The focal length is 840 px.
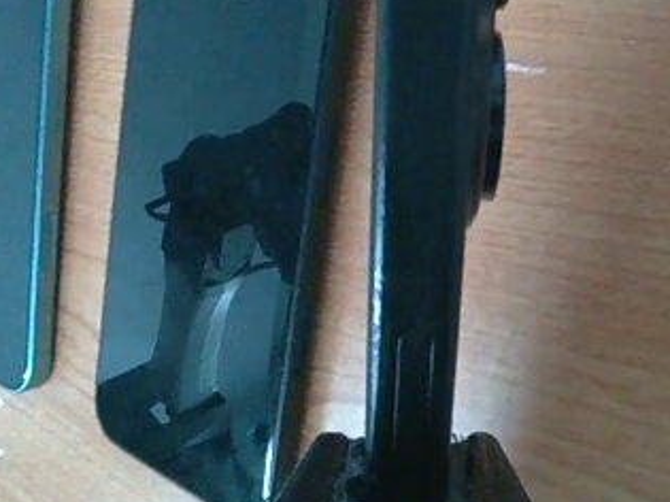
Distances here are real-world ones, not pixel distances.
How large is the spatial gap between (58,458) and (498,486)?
0.230 m

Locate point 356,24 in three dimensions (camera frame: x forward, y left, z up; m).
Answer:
(0.187, -0.005, 0.052)

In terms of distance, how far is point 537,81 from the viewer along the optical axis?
0.161 meters

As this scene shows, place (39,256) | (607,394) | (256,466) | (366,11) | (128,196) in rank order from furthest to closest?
1. (39,256)
2. (128,196)
3. (256,466)
4. (366,11)
5. (607,394)

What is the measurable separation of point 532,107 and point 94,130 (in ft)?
0.465

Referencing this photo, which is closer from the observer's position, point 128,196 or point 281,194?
point 281,194

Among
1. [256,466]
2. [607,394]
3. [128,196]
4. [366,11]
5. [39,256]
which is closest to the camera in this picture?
[607,394]

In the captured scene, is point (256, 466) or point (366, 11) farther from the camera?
point (256, 466)

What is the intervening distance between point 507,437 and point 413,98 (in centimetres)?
12.5

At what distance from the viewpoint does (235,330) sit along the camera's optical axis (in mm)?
208

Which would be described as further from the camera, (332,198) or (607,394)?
(332,198)

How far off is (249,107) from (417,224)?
0.140m

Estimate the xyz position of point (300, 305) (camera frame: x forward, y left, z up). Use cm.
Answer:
(19.6, 0.8, -1.2)

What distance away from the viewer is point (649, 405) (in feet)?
0.503

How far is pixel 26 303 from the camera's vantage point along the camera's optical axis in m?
0.264

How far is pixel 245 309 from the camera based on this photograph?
20.5cm

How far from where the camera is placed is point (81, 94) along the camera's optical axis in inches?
9.96

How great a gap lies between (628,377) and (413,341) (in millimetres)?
101

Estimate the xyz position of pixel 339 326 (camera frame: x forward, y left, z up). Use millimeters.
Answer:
(199, -1, -17)

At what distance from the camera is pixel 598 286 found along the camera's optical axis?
0.157 metres

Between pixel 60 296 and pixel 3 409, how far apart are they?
5.4cm

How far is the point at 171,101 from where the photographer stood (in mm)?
216

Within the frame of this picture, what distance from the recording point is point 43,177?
25.5 centimetres
